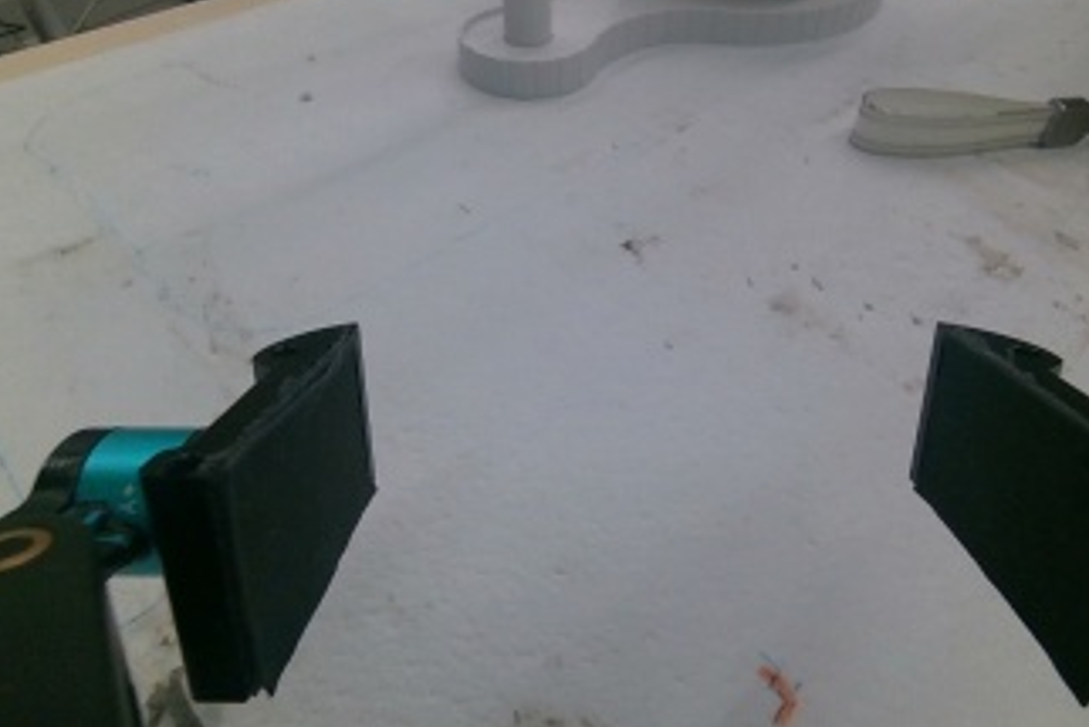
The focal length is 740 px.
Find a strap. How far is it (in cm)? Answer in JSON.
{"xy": [914, 120], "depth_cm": 26.6}
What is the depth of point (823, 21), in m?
0.338
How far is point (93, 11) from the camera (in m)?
1.842
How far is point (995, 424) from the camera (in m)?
0.090
